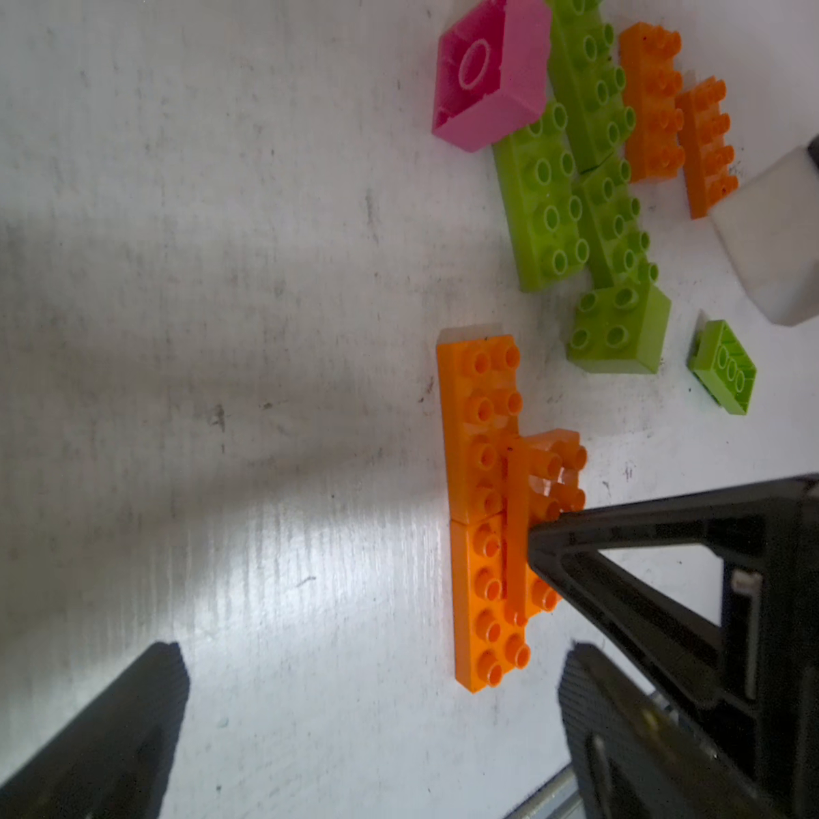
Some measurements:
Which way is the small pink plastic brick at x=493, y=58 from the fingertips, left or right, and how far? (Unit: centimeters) right: 3.6 cm
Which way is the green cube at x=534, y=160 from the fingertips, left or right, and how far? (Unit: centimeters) right: 5.9 cm
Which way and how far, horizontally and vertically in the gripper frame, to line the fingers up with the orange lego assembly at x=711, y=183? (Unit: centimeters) right: 18.9 cm, then up: 7.8 cm
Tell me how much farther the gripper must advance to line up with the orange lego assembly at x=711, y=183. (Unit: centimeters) about 21.9 cm
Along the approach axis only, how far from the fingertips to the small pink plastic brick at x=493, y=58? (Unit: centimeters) about 10.5 cm
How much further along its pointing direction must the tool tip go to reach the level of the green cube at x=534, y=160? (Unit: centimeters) about 12.7 cm
